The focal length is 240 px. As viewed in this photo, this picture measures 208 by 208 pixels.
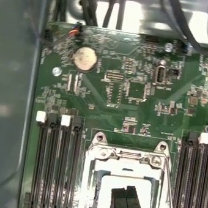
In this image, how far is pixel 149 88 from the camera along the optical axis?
21.3 cm

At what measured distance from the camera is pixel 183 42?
0.689 feet

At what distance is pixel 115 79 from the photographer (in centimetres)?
21.4

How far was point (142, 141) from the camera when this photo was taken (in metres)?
0.213

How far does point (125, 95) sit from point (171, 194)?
95 millimetres

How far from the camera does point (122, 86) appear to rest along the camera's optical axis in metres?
0.214

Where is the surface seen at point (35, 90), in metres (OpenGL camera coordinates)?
(-0.061, 0.012, -0.217)

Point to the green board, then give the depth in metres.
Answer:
[124, 88], 0.214 metres

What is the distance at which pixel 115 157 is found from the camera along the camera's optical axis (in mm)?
211

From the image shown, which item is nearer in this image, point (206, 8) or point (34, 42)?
point (34, 42)

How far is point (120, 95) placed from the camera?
21.4cm

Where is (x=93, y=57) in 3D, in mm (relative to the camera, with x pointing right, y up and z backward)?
(-9, 40, -209)

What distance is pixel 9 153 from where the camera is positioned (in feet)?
0.610

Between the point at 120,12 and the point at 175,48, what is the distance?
0.063 metres

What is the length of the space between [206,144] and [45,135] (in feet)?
0.449

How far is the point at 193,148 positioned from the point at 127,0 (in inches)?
5.83
